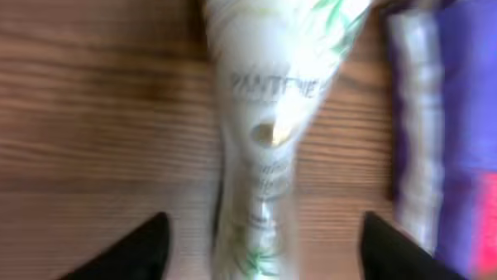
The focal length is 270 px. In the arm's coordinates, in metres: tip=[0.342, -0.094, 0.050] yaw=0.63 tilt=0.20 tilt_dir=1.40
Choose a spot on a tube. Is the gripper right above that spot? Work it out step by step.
Tube: pixel (272, 106)
Where the gripper would land: (257, 225)
Offset right in the picture: about 0.005 m
Offset up in the picture: about 0.042 m
Picture right, in the arm's axes = (cos(yaw), sin(yaw)) = (cos(0.63), sin(0.63)) = (0.808, 0.589)
Picture up, in the arm's axes = (-sin(yaw), cos(yaw)) = (-0.589, 0.808)
Move = offset right * picture right + offset up * picture up = 0.005 * (0.808, 0.589) + 0.042 * (-0.589, 0.808) = (-0.021, 0.037) m
Target = tip + move = (0.342, -0.094) + (-0.021, 0.037) = (0.321, -0.057) m
Distance to move = sqrt((-0.021)^2 + 0.037^2) = 0.043 m
Lined up (within 0.02 m)? 0.043 >= 0.02, so no
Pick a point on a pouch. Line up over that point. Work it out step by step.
Pouch: pixel (466, 131)
Where the gripper would land: (257, 225)
Offset right in the picture: about 0.079 m
Offset up in the picture: about 0.032 m
Picture right, in the arm's axes = (cos(yaw), sin(yaw)) = (cos(0.63), sin(0.63)) = (0.808, 0.589)
Picture up, in the arm's axes = (-sin(yaw), cos(yaw)) = (-0.589, 0.808)
Move = offset right * picture right + offset up * picture up = 0.079 * (0.808, 0.589) + 0.032 * (-0.589, 0.808) = (0.045, 0.072) m
Target = tip + move = (0.342, -0.094) + (0.045, 0.072) = (0.387, -0.022) m
Distance to move = sqrt(0.045^2 + 0.072^2) = 0.085 m
Already lined up (within 0.02 m)? 0.085 >= 0.02, so no
